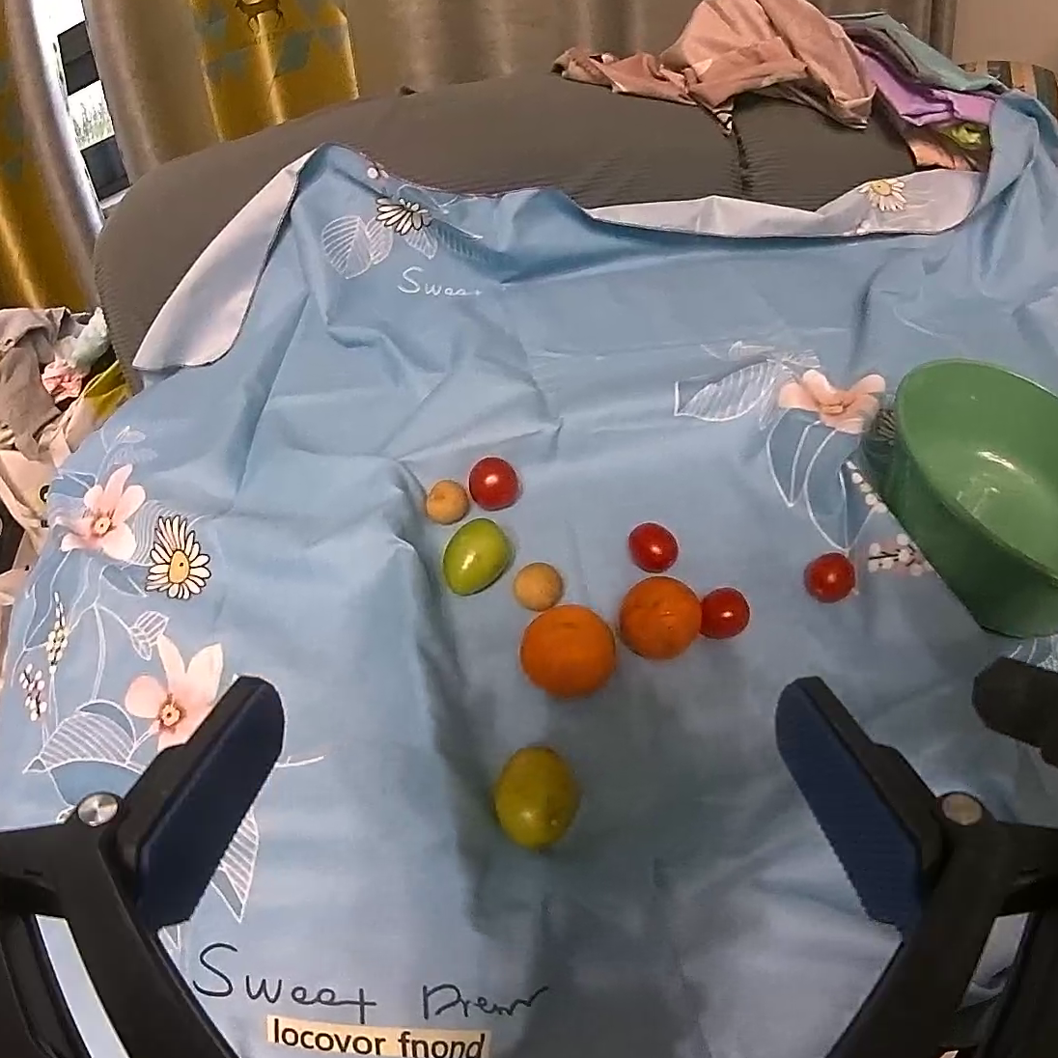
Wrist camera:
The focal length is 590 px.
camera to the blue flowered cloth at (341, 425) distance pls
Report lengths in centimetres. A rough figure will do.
44 cm or so.
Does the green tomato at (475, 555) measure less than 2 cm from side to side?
No
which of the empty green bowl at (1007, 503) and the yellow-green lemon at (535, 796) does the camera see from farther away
Probably the empty green bowl.
